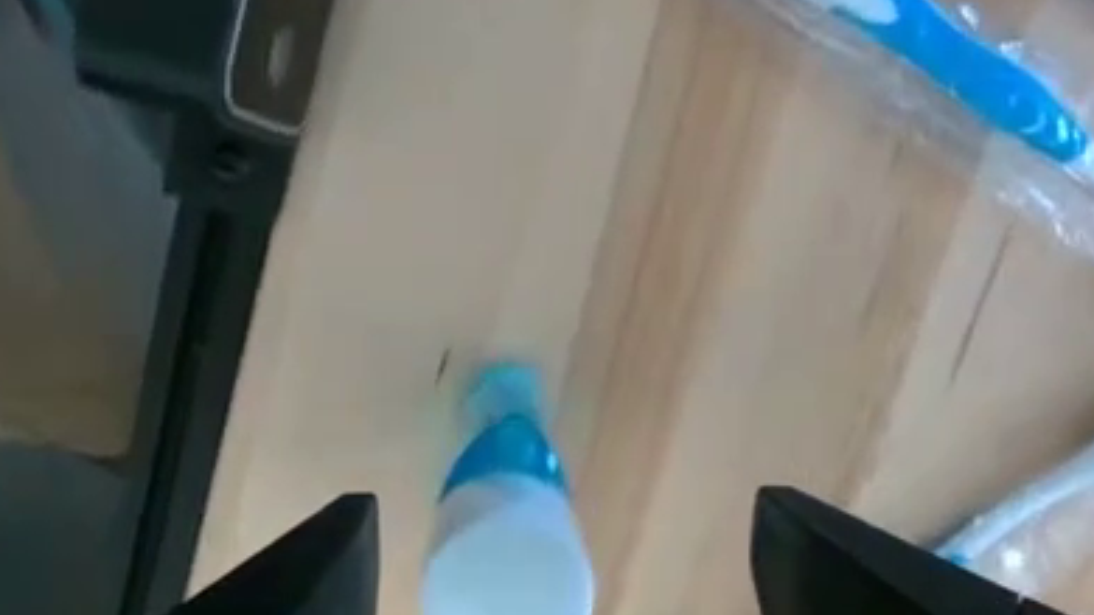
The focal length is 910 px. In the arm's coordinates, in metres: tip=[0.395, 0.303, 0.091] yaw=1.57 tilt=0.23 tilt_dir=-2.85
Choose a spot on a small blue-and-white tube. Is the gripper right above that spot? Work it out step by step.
Small blue-and-white tube: at (503, 551)
Spot straight below the gripper: (585, 530)
Offset right in the image ≈ -0.010 m
Offset up in the image ≈ -0.003 m
Image right, in the arm's axes = (cos(yaw), sin(yaw)) = (cos(1.57), sin(1.57)) = (0.001, 1.000)
Image up, in the arm's axes = (-sin(yaw), cos(yaw)) = (-1.000, 0.001)
Move = offset right · image right + offset up · image up = -0.010 · (0.001, 1.000) + (-0.003) · (-1.000, 0.001) = (0.003, -0.010) m
Goal = tip + move = (0.395, 0.303) + (0.003, -0.010) = (0.398, 0.293) m
Length of the move = √(0.003² + (-0.010)²) = 0.010 m
Lined up (within 0.02 m)? 0.010 < 0.02, so yes
